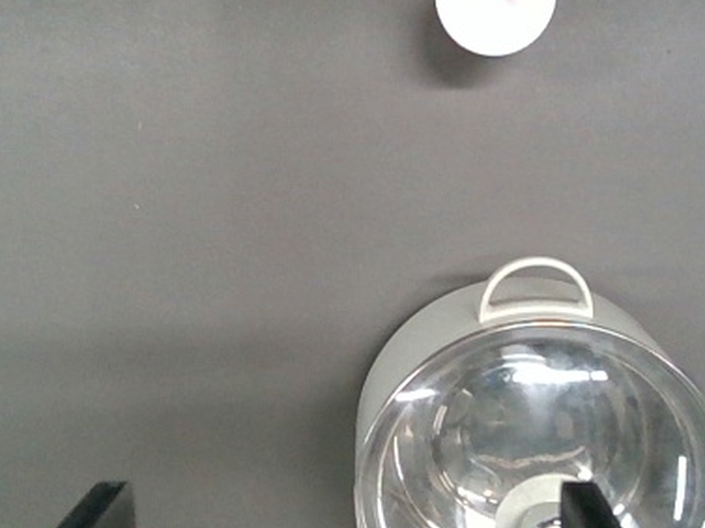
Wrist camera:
**Distance of point (341, 266) relative to point (410, 201) in metres? Tell me briefly.**
The distance separating point (410, 201) and point (341, 266) is roughly 0.074 metres.

**Depth to point (416, 201), please. (in metres) Tell me briefly.**
The depth of point (416, 201) is 0.558 metres.

**Guess how far point (548, 360) is from the lens. (in metres) Tell me briefly.**
Relative to the camera, point (548, 360) sits at a depth of 0.521 metres.

**Measure point (490, 77) to point (189, 44), straight line. (in metres) Tell me briefly.**
Straight-line distance, point (490, 77) to point (189, 44): 0.227 metres.

